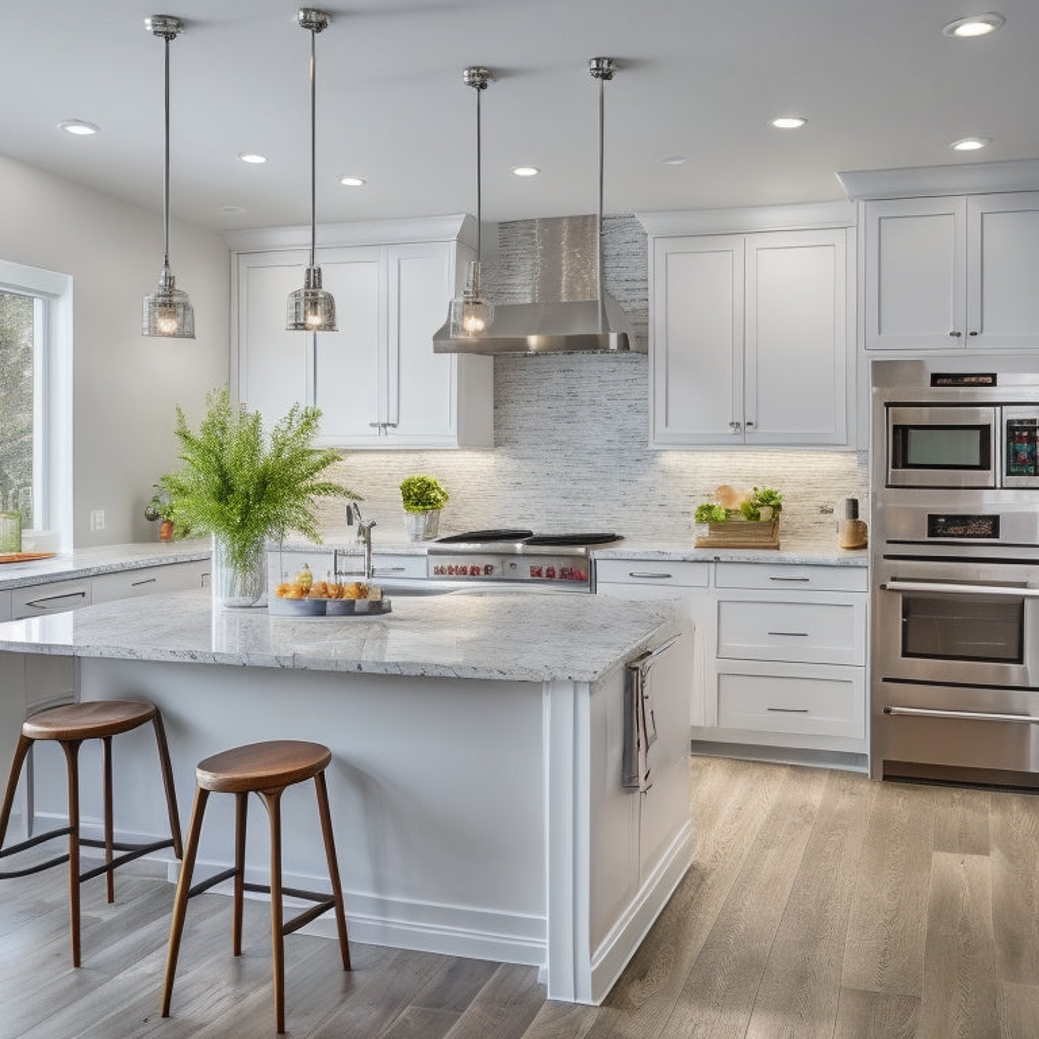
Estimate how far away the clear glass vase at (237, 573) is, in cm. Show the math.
Opposite edges: (218, 537), (218, 603)
Physical span ≈ 21.4 cm
Apparent span = 603 − 537 = 66 px
Focal length ≈ 1100 px
Distance = focal length × physical span ÷ apparent span = 1100 × 21.4 ÷ 66 = 356.7 cm
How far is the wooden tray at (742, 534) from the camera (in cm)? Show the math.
Opposite edges: (694, 534), (779, 534)
Physical span ≈ 39.4 cm
Apparent span = 779 − 694 = 85 px
Distance = focal length × physical span ÷ apparent span = 1100 × 39.4 ÷ 85 = 509.9 cm
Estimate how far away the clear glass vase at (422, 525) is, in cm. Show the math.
Opposite edges: (404, 523), (440, 523)
Physical span ≈ 18.6 cm
Apparent span = 440 − 404 = 36 px
Distance = focal length × physical span ÷ apparent span = 1100 × 18.6 ÷ 36 = 568.3 cm
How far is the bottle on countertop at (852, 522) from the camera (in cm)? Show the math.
Opposite edges: (853, 497), (852, 550)
Physical span ≈ 24.2 cm
Apparent span = √((853 − 852)² + (550 − 497)²) = 53 px
Distance = focal length × physical span ÷ apparent span = 1100 × 24.2 ÷ 53 = 502.3 cm
